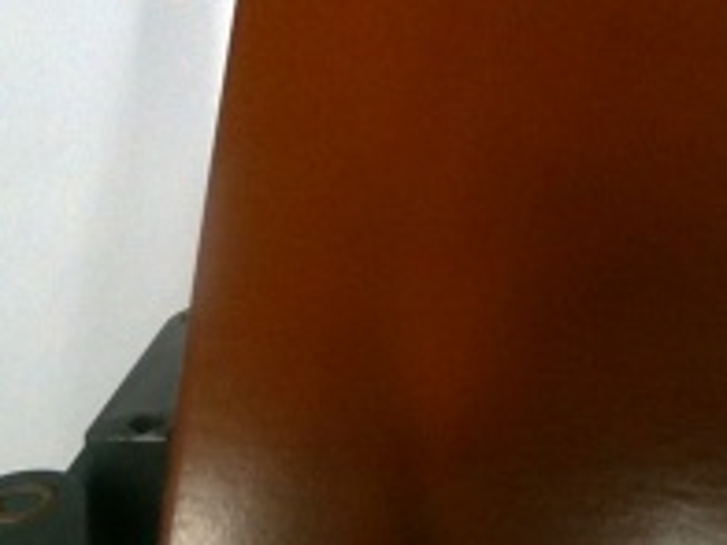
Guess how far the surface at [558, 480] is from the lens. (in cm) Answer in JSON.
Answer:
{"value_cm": 6.5}
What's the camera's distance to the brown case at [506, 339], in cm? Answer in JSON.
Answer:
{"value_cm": 6.8}
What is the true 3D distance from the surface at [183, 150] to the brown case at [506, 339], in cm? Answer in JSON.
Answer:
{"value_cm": 14.0}
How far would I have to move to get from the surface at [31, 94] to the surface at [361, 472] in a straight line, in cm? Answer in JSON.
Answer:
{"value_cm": 15.7}
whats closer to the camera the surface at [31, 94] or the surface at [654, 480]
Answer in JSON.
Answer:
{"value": "surface at [654, 480]"}
